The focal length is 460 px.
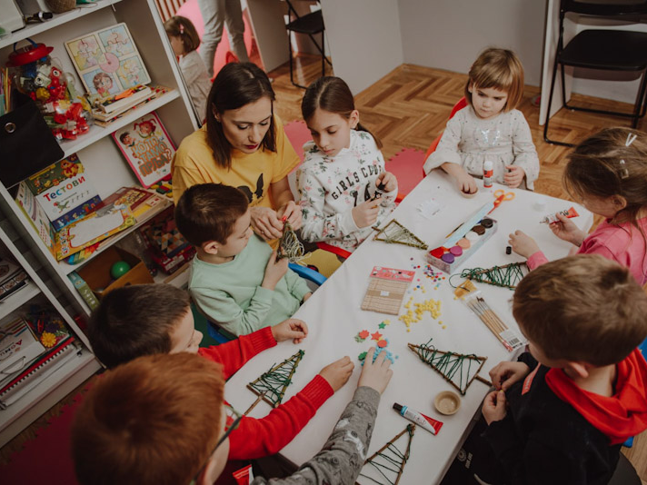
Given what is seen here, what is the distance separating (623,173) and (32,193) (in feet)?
7.68

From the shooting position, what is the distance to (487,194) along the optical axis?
182cm

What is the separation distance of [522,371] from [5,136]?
1.92 meters

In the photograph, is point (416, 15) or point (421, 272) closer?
point (421, 272)

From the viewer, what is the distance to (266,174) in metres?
2.10

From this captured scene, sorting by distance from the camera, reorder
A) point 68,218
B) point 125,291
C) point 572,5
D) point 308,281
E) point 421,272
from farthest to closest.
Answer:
point 572,5
point 68,218
point 308,281
point 421,272
point 125,291

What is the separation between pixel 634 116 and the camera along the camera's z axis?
10.3 ft

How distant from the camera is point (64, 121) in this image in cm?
201

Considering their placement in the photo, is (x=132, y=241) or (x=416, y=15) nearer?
(x=132, y=241)

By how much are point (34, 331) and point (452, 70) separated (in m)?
3.96

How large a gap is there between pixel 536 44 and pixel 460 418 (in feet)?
11.7

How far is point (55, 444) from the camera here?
2118 mm

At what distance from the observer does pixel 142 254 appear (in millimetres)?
2694

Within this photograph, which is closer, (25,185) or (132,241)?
(25,185)

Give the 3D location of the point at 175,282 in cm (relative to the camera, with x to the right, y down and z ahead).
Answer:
(-83, 23, 261)

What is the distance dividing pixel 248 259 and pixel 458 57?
348 centimetres

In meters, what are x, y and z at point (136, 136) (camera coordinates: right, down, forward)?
(-0.98, -0.56, 2.45)

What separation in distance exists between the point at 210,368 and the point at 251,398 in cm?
42

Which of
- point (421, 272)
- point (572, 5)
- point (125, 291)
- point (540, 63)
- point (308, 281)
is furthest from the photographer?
point (540, 63)

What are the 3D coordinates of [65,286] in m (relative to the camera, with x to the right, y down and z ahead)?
(-1.18, 0.20, 2.14)

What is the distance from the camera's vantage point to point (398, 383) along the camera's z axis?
121cm

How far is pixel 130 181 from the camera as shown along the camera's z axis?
2.58 m

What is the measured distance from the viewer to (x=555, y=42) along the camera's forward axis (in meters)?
3.22
